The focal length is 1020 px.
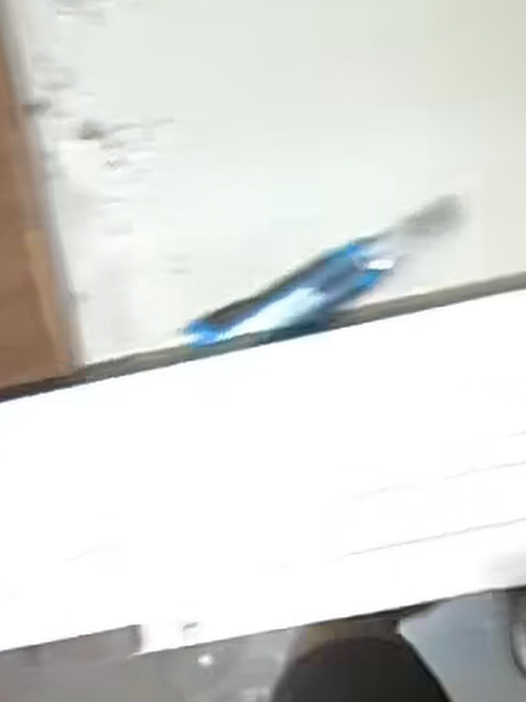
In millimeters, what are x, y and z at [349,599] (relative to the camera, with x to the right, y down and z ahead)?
(56, 164, 658)

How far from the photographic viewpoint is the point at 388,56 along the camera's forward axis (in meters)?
0.665

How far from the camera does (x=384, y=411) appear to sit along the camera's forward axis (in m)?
0.658

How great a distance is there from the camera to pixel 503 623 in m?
1.311

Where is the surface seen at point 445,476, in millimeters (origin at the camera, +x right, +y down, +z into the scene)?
(119, 82, 654)

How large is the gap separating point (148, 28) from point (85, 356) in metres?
0.206

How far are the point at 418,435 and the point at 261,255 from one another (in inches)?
6.05

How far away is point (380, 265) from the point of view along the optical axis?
2.038 feet

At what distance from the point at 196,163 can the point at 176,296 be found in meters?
0.083

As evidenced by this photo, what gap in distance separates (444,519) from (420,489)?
25 mm

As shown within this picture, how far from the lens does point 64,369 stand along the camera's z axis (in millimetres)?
660

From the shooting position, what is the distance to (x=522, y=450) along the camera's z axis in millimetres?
637

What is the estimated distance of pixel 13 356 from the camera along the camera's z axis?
657 millimetres

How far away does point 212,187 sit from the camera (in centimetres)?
67.1

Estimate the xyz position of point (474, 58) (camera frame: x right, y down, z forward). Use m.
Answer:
(0.133, -0.181, 0.655)

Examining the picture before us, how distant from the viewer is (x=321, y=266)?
62.6 centimetres

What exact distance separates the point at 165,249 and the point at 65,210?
0.062m
